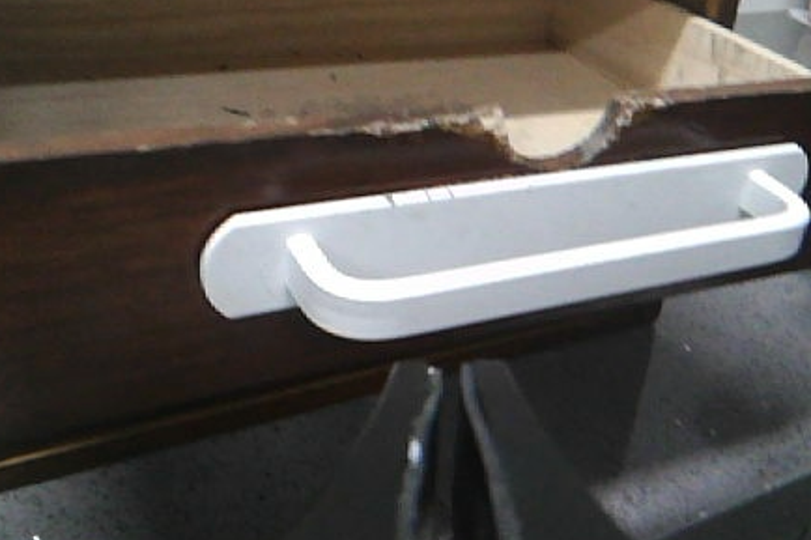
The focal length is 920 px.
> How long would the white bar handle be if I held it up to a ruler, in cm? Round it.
18
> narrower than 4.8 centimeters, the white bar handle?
Yes.
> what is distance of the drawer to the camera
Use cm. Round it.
23
